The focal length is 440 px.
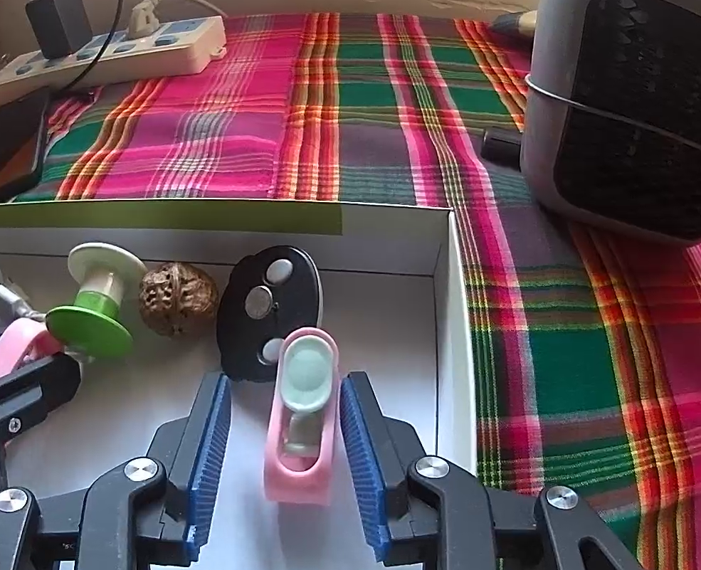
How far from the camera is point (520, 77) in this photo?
0.293 metres

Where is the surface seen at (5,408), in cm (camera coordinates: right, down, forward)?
(-10.3, 3.9, 9.8)

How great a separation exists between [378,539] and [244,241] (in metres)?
0.117

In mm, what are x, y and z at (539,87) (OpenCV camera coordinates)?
(81, -79, 156)

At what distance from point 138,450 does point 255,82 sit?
25.0 centimetres

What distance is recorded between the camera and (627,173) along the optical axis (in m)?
0.154

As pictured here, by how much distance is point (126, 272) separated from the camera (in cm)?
14.0

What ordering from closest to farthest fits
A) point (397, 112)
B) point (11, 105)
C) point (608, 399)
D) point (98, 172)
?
point (608, 399) → point (98, 172) → point (397, 112) → point (11, 105)

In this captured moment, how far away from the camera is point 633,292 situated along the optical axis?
0.547ft

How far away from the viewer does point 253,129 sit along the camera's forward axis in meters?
0.235

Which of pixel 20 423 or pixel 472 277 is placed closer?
pixel 20 423

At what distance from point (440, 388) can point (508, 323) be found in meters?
0.042

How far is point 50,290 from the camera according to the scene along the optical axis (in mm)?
161

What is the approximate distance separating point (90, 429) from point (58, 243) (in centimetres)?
9.0

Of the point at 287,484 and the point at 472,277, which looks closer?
the point at 287,484

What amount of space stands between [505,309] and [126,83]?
12.44 inches

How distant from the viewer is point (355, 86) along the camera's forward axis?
273 mm

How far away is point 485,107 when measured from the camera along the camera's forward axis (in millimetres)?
260

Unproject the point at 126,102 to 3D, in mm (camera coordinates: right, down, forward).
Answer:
(-159, -135, 268)

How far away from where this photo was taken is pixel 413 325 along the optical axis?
155 mm

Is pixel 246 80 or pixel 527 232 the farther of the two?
pixel 246 80

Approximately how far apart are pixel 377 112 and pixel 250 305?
17.0cm

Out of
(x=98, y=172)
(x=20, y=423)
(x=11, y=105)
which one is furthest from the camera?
(x=11, y=105)
